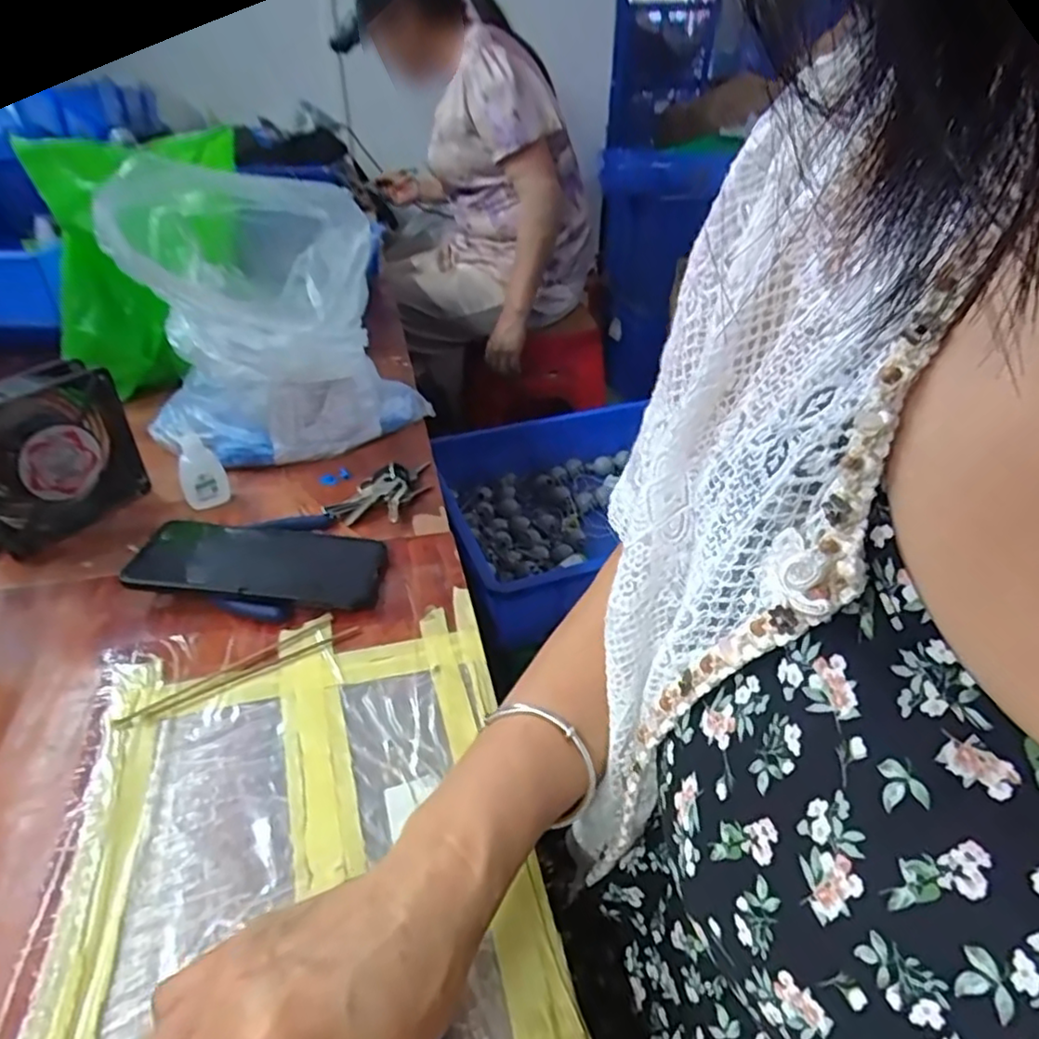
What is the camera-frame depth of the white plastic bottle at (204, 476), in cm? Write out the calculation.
Edges: (188, 433), (213, 508)
Physical span across the line of sight ~ 6.8 cm
Span in pixels = sqrt((213 - 188)**2 + (508 - 433)**2) = 79 px
Focal length ~ 660 px
Distance from the camera = focal length * physical span / span in pixels = 660 * 6.8 / 79 = 56.8 cm
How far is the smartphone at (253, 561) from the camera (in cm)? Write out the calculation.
Edges: (139, 550), (383, 579)
Physical span across the line of sight ~ 18.2 cm
Span in pixels = sqrt((383 - 139)**2 + (579 - 550)**2) = 246 px
Distance from the camera = focal length * physical span / span in pixels = 660 * 18.2 / 246 = 48.8 cm
